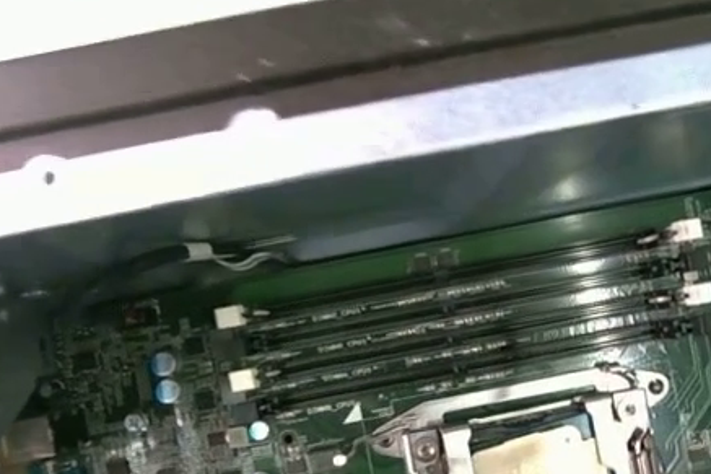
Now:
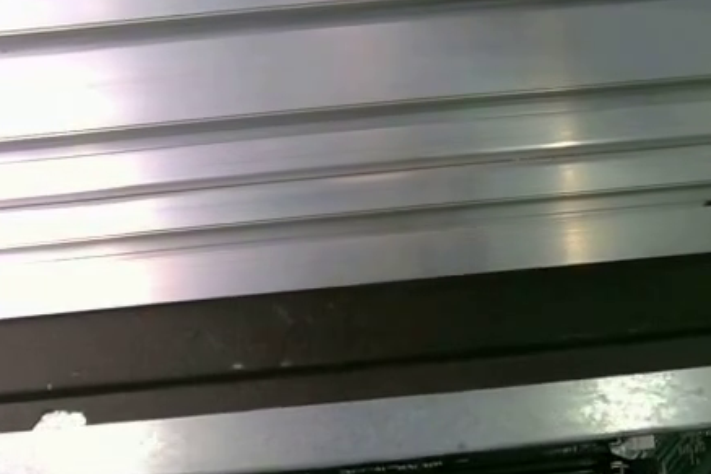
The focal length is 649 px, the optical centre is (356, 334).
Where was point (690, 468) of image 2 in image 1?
out of view
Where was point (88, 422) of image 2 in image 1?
[277, 117]
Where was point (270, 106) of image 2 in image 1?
hidden
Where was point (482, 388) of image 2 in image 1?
[646, 52]
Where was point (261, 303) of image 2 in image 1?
moved
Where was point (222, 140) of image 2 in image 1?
hidden
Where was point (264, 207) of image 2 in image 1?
hidden
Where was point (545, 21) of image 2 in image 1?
out of view
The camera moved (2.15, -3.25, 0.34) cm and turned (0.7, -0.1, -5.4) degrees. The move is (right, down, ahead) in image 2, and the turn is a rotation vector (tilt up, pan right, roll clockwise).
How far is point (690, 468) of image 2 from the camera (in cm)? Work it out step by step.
In image 1: out of view, so can't triangulate
Depth: about 21.7 cm
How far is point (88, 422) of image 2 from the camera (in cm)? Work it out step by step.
In image 1: (277, 117)
Lens distortion: small
Corrected for the turn = (277, 117) rotated by (-0.7, 0.1, 5.4) degrees = (299, 119)
Parallax in y = 119 - 422 = -303 px
Pixels from centre = 119 - 334 = -215 px
Depth = (focal length * move down - pixels from centre * move ahead) / parallax = (649 * (-3.25) - (-215) * 0.34) / (-303) = (-2109.25 - (-73.1)) / (-303) = -2036.15 / (-303) = 6.7 cm
